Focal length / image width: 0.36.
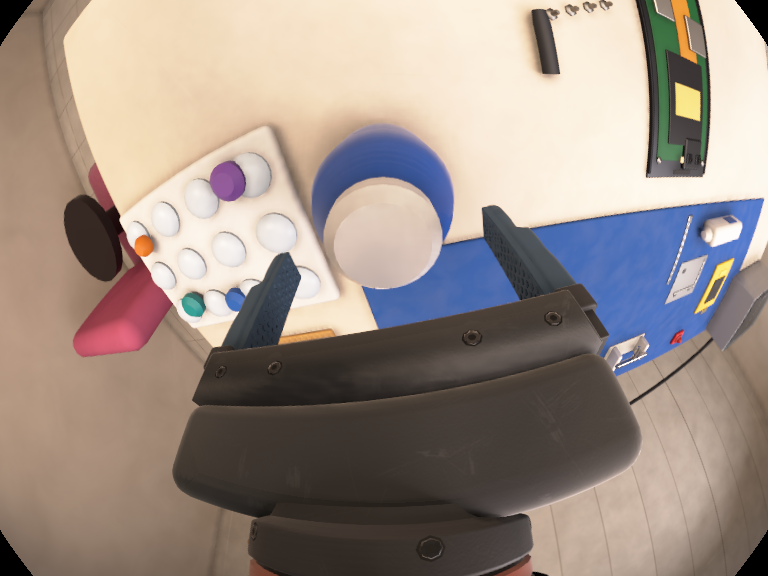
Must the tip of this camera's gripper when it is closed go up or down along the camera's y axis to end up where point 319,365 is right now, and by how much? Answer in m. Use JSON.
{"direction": "down", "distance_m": 0.044}

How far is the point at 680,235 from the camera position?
0.29 m

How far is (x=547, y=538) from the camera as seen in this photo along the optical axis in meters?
0.84

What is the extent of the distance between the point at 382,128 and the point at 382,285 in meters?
0.12

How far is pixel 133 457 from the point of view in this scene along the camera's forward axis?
0.87 metres

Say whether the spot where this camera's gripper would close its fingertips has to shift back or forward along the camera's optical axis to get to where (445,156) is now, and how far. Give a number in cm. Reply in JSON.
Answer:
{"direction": "forward", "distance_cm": 11.2}

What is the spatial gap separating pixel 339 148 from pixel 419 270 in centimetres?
9.7

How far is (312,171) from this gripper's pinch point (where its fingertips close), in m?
0.18

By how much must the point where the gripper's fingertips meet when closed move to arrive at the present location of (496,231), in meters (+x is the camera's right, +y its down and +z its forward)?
(0.051, -0.001, -0.033)

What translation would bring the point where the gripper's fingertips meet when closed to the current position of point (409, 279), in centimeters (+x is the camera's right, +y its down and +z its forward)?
(1.4, 2.0, 0.4)

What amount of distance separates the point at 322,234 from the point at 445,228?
0.09 m

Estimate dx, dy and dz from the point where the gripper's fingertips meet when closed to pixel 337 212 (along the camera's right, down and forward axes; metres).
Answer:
(-0.024, -0.013, -0.017)

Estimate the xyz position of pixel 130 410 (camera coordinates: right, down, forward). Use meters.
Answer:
(-1.464, 0.707, 0.979)

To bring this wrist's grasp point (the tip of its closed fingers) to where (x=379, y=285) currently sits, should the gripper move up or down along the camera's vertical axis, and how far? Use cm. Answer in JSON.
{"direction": "down", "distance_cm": 2.4}

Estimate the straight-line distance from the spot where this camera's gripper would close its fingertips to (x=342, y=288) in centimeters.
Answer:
23.1

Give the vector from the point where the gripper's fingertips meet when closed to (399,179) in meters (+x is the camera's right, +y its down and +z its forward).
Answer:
(0.008, -0.036, -0.005)

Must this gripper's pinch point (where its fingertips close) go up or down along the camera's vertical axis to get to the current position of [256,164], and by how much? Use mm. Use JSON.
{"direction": "up", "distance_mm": 99}

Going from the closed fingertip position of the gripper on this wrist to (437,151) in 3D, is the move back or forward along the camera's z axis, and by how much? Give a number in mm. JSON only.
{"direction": "forward", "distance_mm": 109}

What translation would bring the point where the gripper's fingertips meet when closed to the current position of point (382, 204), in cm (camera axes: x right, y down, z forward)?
(-0.1, -1.5, -2.4)

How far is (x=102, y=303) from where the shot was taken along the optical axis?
719mm
